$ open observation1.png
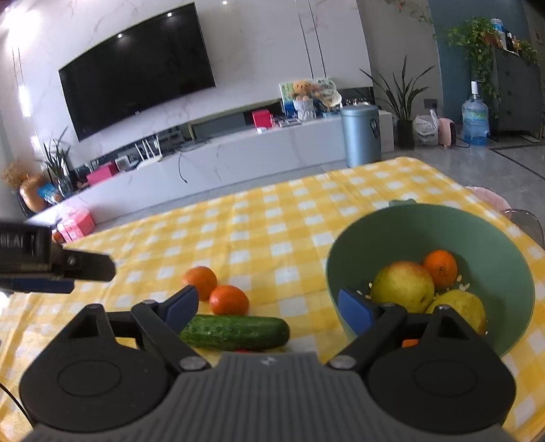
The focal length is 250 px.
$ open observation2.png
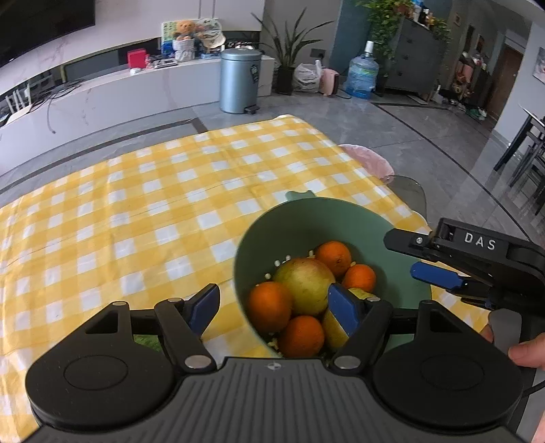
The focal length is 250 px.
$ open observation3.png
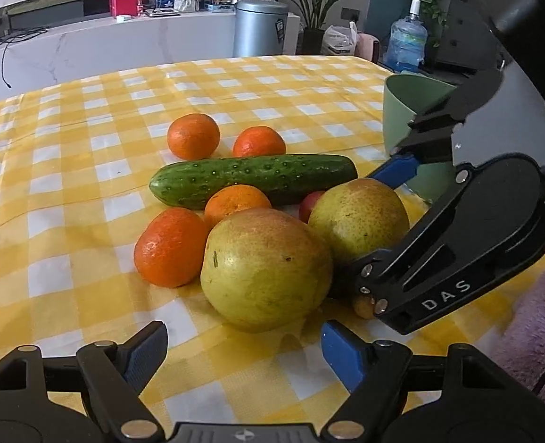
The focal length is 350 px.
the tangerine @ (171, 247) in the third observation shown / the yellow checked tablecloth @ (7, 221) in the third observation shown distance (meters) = 0.16
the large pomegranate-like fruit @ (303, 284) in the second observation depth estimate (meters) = 0.23
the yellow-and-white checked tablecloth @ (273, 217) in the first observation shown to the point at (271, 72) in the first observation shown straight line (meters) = 1.57
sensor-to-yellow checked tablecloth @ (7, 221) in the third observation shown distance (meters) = 0.22
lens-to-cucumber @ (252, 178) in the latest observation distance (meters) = 0.25
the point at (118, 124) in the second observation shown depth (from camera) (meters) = 1.27
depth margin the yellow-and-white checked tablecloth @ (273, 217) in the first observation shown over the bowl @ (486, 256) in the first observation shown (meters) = 0.25
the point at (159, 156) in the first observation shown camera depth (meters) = 1.67
